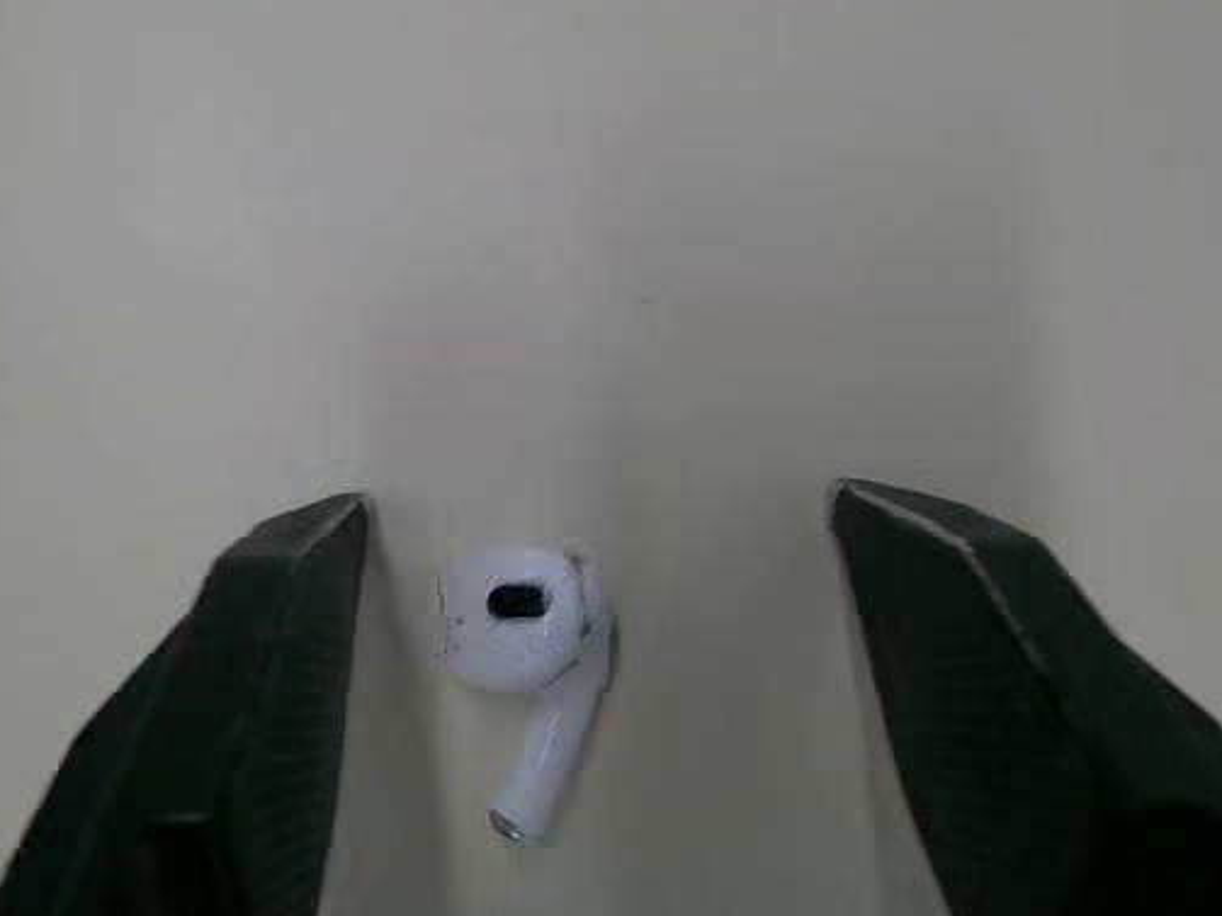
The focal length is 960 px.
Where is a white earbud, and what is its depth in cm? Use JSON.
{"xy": [528, 613], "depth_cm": 10.0}
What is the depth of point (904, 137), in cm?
10.3
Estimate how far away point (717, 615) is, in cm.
10.3
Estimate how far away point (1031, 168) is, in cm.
10.3
